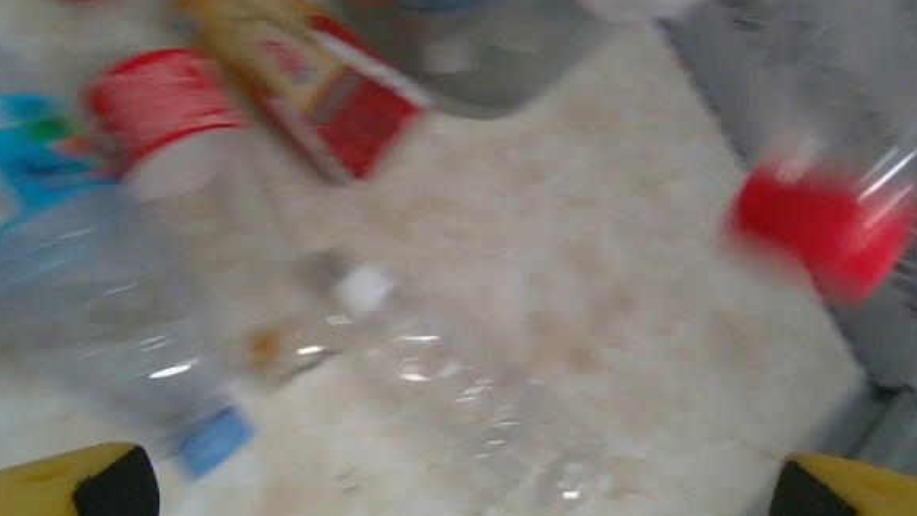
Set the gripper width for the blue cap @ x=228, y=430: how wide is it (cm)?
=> Approximately 1.6 cm.
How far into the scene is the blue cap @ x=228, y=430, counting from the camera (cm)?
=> Approximately 25.0 cm.
